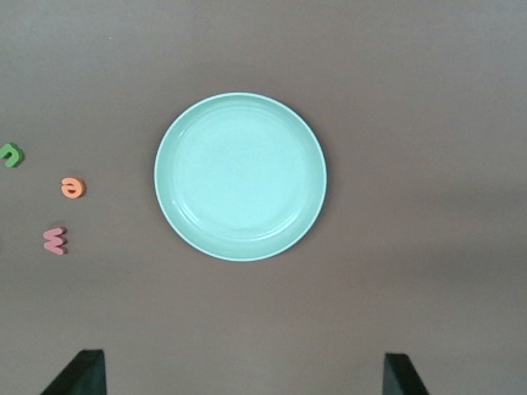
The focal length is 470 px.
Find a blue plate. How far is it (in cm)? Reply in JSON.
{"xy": [240, 165], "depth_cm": 55.8}
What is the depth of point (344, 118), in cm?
54.5
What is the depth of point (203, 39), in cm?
53.0
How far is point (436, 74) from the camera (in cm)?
53.1
